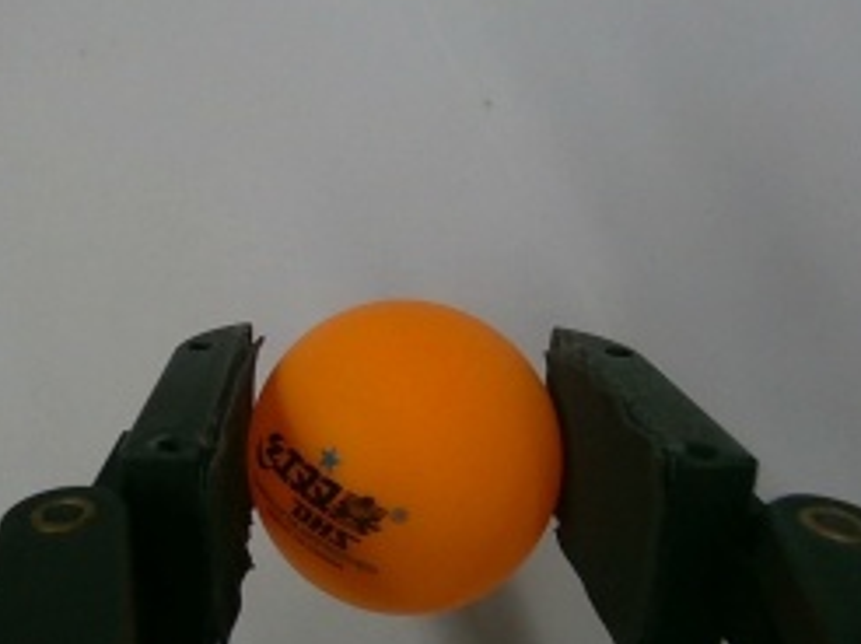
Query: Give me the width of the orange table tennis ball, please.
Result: 3.3 centimetres
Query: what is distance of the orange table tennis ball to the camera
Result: 7.2 centimetres
